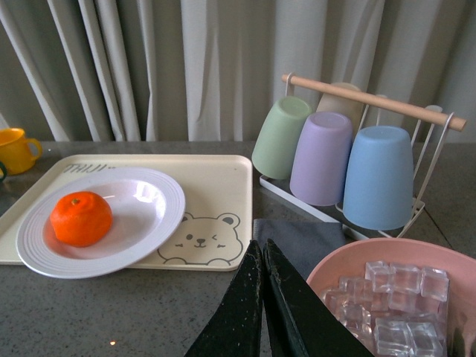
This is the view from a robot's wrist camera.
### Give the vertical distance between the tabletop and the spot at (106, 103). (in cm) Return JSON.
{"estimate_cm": 9}

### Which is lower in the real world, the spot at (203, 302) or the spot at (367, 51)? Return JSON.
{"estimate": "spot at (203, 302)"}

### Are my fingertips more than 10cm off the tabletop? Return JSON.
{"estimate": true}

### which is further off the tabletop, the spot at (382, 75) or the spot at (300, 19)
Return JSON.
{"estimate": "spot at (300, 19)"}

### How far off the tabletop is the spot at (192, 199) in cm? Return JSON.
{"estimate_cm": 0}

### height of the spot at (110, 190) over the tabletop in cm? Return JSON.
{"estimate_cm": 2}

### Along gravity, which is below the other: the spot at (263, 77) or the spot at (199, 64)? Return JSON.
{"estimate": "spot at (263, 77)"}

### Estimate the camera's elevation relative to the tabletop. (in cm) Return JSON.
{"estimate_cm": 30}

